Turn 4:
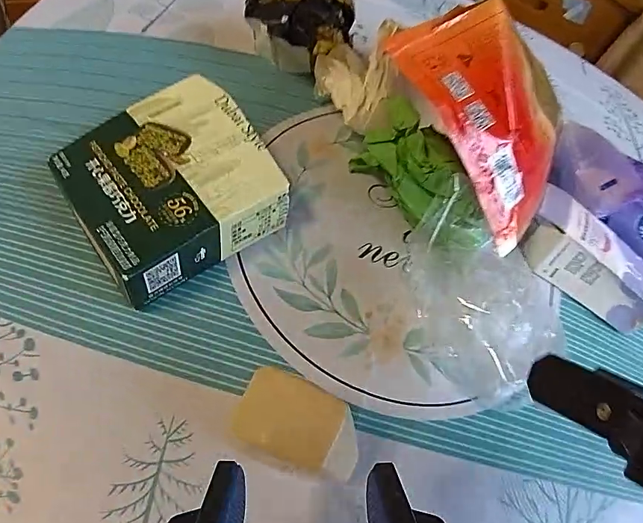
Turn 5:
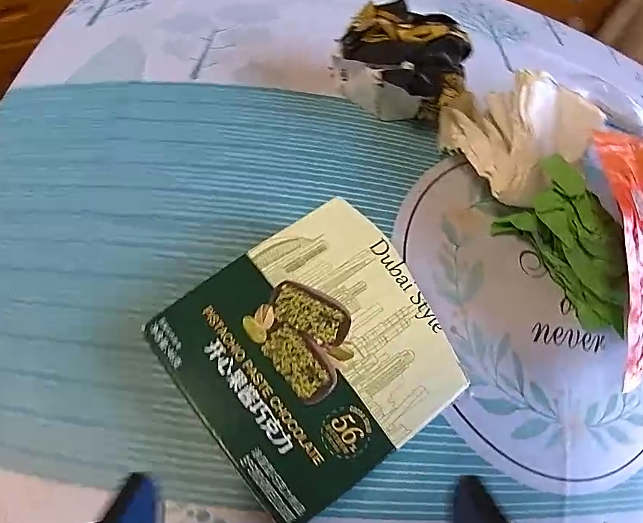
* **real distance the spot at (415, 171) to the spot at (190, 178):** 5 inches
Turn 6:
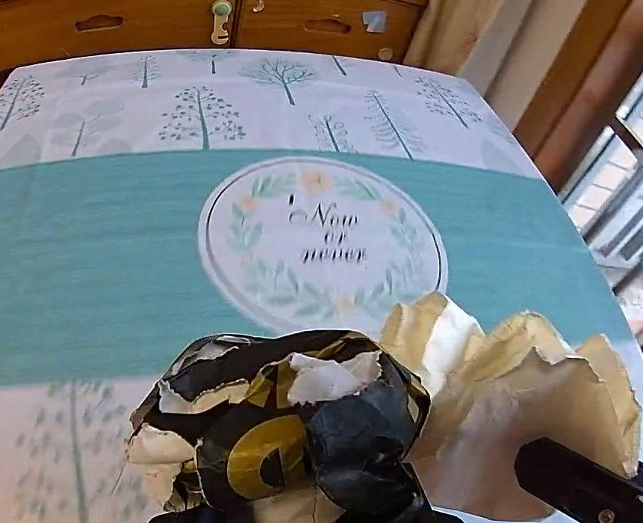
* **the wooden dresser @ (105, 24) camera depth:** 27 inches
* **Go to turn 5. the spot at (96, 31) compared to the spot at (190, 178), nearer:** The spot at (190, 178)
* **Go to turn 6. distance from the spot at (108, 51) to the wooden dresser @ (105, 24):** 2 inches
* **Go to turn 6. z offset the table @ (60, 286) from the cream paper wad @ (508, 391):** 6 inches
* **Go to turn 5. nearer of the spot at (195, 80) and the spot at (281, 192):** The spot at (281, 192)
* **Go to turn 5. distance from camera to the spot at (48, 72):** 10 inches
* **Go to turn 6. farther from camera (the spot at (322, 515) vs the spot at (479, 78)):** The spot at (479, 78)
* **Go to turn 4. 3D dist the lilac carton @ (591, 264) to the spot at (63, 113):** 13 inches
